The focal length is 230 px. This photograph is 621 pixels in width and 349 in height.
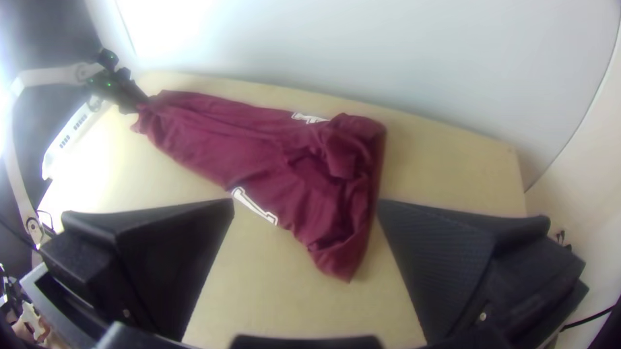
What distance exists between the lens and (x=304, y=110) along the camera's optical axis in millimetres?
472

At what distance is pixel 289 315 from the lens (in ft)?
0.86

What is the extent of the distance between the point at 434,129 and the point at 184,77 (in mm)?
714

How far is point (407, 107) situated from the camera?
57.1cm

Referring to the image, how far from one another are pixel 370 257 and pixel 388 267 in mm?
31

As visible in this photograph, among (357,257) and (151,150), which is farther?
(151,150)

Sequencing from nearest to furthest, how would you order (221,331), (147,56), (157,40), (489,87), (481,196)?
1. (221,331)
2. (481,196)
3. (489,87)
4. (157,40)
5. (147,56)

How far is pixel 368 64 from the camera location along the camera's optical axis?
0.51 m

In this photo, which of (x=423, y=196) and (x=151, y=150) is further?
(x=151, y=150)

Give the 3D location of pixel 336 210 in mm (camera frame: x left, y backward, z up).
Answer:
(-34, -305, -48)

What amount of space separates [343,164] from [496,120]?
0.49 m

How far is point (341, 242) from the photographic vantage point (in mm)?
287

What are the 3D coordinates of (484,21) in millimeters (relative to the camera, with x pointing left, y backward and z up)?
(-367, -294, 300)

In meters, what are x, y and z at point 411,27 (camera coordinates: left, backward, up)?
(-0.222, -0.391, 0.309)

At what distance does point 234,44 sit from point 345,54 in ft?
1.17

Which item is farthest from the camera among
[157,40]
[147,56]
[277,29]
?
[147,56]

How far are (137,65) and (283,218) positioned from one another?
1.29 meters

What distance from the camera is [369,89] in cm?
57.5

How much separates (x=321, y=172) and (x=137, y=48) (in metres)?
1.18

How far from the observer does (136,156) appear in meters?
0.43

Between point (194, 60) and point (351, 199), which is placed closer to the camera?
point (351, 199)

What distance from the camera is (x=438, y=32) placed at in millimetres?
369

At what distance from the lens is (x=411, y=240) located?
0.08 metres
